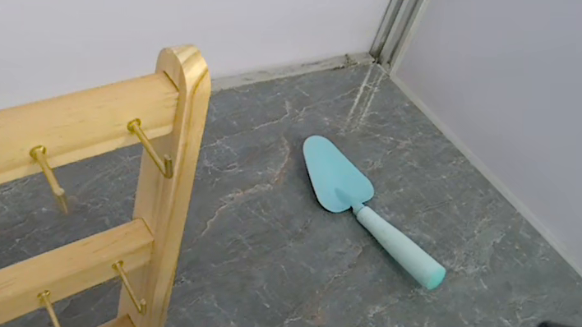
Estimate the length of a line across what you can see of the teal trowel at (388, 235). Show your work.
Real span ≈ 19.1 cm
Edges: (303, 150), (438, 285)
Span in pixels = √((438 - 303)² + (285 - 150)²) = 191 px
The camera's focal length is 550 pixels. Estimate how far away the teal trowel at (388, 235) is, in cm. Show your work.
Distance from the camera = focal length × real span / span in pixels = 550 × 19.1 / 191 = 55.0 cm
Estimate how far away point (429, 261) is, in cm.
52.4
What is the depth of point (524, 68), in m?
0.67
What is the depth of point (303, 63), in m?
0.79
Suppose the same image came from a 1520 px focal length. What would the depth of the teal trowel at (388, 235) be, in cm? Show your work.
Distance from the camera = focal length × real span / span in pixels = 1520 × 19.1 / 191 = 152.0 cm
